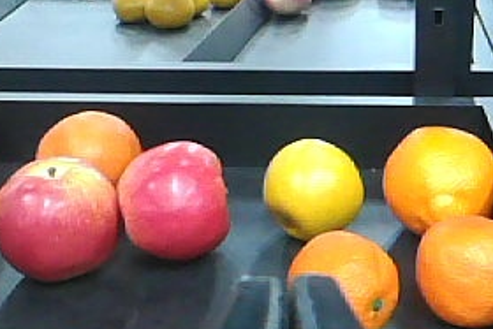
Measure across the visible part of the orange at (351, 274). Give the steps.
Real size ~ 7.2 cm
Edge pixels: (304, 244), (396, 303)
Size in the image = sqrt((396 - 304)**2 + (303 - 244)**2) = 109 px
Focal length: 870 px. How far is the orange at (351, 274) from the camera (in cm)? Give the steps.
Depth = focal length * real size / size in the image = 870 * 7.2 / 109 = 57.5 cm
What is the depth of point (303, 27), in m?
1.332
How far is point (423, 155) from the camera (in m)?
0.694
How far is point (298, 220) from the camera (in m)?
0.693
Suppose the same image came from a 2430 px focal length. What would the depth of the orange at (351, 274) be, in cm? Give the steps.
Depth = focal length * real size / size in the image = 2430 * 7.2 / 109 = 160.5 cm
